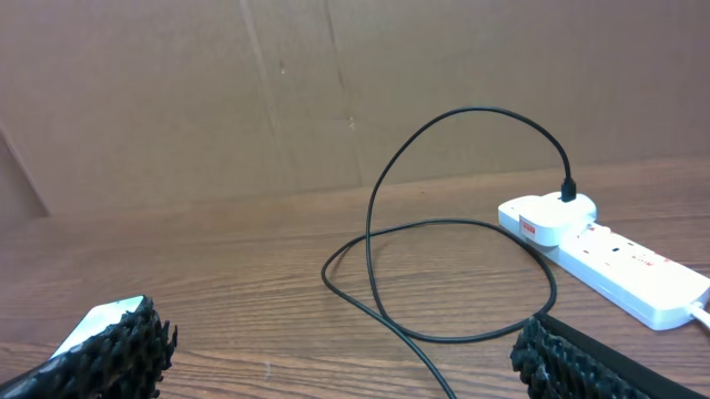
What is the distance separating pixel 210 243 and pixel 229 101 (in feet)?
0.86

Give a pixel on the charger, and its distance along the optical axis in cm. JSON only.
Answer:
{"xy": [557, 218], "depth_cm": 35.3}

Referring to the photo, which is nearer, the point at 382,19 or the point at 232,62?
the point at 382,19

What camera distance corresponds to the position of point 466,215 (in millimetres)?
497

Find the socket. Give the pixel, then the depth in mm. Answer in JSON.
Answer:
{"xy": [605, 249], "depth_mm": 338}

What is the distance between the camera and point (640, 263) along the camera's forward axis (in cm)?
31.3

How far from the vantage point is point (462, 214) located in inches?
19.68

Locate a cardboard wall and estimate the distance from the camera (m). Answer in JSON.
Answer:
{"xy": [334, 89], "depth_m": 0.605}

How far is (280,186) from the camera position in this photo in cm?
70.9

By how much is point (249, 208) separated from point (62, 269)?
1.059 ft

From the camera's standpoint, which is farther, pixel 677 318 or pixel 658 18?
pixel 658 18

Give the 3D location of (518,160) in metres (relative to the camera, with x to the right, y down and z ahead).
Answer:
(0.271, -0.061, 0.583)

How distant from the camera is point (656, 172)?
1.626ft

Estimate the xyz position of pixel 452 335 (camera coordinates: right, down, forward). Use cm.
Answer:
(8.9, 12.2, 31.9)

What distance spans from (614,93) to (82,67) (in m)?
0.93

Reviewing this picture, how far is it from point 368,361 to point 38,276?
617 millimetres

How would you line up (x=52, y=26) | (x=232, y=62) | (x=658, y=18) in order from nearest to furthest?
(x=658, y=18) < (x=232, y=62) < (x=52, y=26)

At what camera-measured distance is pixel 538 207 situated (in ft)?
1.24

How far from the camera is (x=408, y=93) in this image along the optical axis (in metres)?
0.58

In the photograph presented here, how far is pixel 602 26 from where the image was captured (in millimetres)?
483
